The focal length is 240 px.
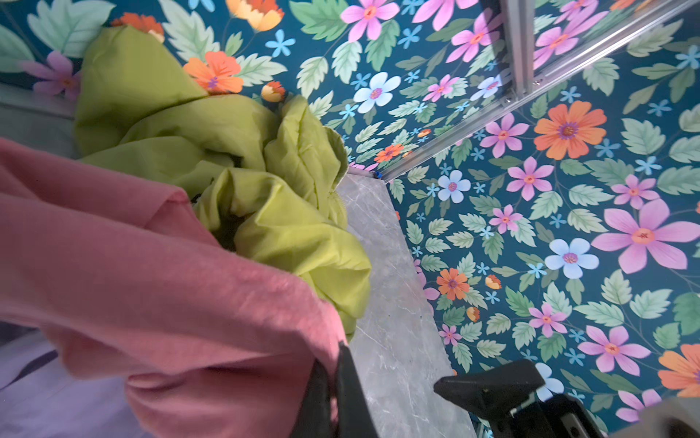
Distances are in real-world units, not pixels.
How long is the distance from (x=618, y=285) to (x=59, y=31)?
0.949 m

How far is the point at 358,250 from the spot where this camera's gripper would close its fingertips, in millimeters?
146

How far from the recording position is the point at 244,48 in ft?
0.954

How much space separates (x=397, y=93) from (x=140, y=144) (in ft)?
1.394

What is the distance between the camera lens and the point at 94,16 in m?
0.215

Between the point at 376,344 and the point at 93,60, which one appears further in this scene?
the point at 376,344

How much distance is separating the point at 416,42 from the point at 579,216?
20.93 inches

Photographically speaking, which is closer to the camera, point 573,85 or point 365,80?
point 365,80

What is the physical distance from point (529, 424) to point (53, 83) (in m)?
0.518

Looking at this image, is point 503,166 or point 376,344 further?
point 503,166

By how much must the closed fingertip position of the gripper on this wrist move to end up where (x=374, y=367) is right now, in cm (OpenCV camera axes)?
(6.9, 20.6, 36.3)

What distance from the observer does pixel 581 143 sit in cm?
54.7

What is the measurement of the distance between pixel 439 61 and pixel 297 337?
492 mm

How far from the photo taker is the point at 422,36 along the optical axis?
1.189 ft

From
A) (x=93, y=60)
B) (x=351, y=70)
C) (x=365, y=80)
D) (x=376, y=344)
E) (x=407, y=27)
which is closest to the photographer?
(x=93, y=60)

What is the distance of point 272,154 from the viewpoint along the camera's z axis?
30.5 cm

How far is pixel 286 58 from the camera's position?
322mm

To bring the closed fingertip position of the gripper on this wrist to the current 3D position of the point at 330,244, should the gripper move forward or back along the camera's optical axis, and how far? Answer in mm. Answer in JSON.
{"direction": "forward", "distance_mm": 111}

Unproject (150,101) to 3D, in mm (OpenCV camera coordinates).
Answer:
(-194, -116, 252)

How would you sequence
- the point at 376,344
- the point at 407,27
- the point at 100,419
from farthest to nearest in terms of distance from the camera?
the point at 376,344 → the point at 407,27 → the point at 100,419

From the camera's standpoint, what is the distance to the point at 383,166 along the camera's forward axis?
31.35 inches

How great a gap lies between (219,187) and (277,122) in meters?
0.220

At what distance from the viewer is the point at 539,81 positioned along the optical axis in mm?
559

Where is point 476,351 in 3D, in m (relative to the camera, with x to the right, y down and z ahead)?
(0.403, 0.354, 0.707)

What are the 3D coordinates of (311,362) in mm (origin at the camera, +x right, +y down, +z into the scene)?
(-9, 46, 84)

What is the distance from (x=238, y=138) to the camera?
284 mm

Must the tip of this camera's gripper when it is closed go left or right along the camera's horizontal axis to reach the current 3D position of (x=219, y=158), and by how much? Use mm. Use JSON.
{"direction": "left", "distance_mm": 130}
